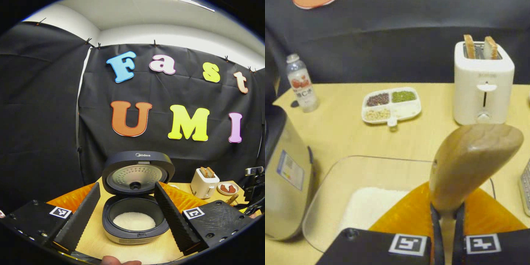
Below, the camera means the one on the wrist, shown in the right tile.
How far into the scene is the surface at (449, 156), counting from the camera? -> about 0.082 m
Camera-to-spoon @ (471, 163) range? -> about 0.077 m
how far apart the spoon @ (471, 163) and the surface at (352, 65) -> about 0.790 m
